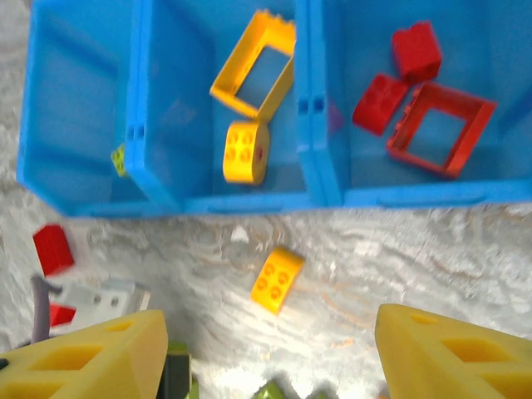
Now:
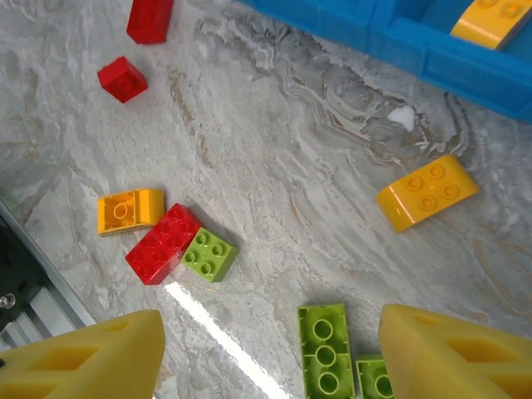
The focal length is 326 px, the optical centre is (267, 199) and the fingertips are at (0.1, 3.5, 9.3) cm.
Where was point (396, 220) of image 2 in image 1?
[271, 308]
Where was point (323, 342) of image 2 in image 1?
out of view
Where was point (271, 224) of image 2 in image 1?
[206, 353]
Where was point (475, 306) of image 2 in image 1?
[343, 335]
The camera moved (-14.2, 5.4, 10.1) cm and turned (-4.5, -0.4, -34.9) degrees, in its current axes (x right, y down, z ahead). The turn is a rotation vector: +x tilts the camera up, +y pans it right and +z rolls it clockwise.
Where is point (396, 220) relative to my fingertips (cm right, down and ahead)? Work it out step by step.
Same point in image 1: (271, 308)
Lens distortion: small
Without the rotation = (271, 308) rotated by (4.5, 0.4, 34.9) degrees = (219, 266)
Shift in x = 219 − 396 = -177 px
Pixels from centre = 219 − 267 = -48 px
Depth = (focal length × move right − pixels from centre × move ahead) / shift = (326 × (-14.2) − (-48) × 10.1) / (-177) = (-4629.2 − (-484.8)) / (-177) = -4144.4 / (-177) = 23.4 cm
Right of the camera = (x − centre x) × depth / focal length = (396 − 267) × 23.4 / 326 = 9.3 cm
Down from the camera = (y − centre y) × depth / focal length = (220 − 199) × 23.4 / 326 = 1.5 cm
From the fingertips = (right, down, depth) − fingertips = (9.3, 1.5, 23.4) − (0.1, 3.5, 9.3) = (9.2, -2.0, 14.1) cm
Between the fingers? no
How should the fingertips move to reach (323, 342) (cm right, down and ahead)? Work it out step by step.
Same point in image 1: out of view, so can't triangulate
Depth by eye ≈ 21.3 cm
Right of the camera = (x − centre x) × depth / focal length = (323 − 267) × 21.3 / 326 = 3.7 cm
Down from the camera = (y − centre y) × depth / focal length = (342 − 199) × 21.3 / 326 = 9.3 cm
From the fingertips = (right, down, depth) − fingertips = (3.7, 9.3, 21.3) − (0.1, 3.5, 9.3) = (3.6, 5.8, 12.0) cm
Between the fingers? no
